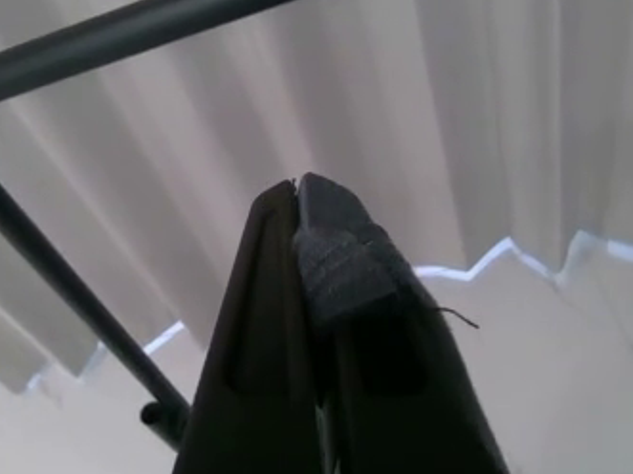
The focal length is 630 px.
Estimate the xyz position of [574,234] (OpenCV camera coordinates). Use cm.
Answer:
(55.6, -0.7, 141.2)

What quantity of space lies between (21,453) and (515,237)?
129.6cm

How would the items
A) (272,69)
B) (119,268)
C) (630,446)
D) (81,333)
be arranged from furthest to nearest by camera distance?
(81,333) → (119,268) → (630,446) → (272,69)

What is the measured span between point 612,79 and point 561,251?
16.14 inches

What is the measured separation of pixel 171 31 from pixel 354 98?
2.898 ft

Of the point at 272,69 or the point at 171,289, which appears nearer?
the point at 272,69

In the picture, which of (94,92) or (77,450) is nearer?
(94,92)

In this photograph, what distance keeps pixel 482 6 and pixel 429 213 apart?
468 mm

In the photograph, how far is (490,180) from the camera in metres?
1.304

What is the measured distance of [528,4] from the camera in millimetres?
993

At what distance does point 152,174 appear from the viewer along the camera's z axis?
1205 mm

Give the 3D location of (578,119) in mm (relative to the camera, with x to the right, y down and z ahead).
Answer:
(472, -214, 1174)

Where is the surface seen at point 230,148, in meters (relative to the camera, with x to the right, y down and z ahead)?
(-0.162, -0.166, 1.151)

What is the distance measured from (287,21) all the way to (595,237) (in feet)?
2.910

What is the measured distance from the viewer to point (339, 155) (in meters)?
1.195

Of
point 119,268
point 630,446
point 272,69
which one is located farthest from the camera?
point 119,268

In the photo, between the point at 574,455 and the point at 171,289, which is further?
the point at 171,289

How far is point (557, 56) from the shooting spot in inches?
41.42

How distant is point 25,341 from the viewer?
152.5cm

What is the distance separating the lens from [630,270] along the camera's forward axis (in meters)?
1.398

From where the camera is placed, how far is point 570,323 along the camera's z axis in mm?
1356

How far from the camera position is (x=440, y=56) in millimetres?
1055

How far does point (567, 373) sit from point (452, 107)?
58.4cm
